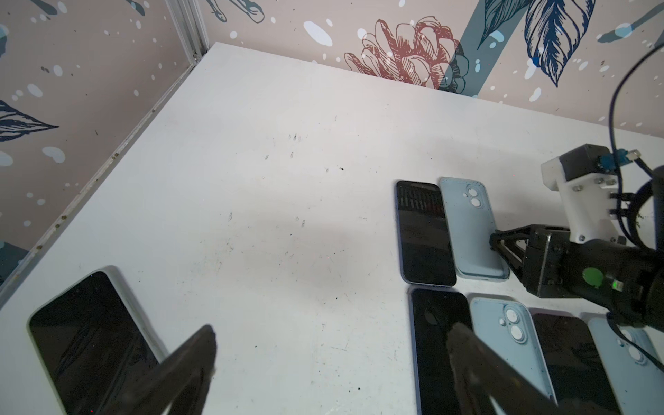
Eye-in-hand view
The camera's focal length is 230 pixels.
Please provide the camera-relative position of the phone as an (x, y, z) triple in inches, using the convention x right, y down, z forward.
(5.1, 1.6, 12.9)
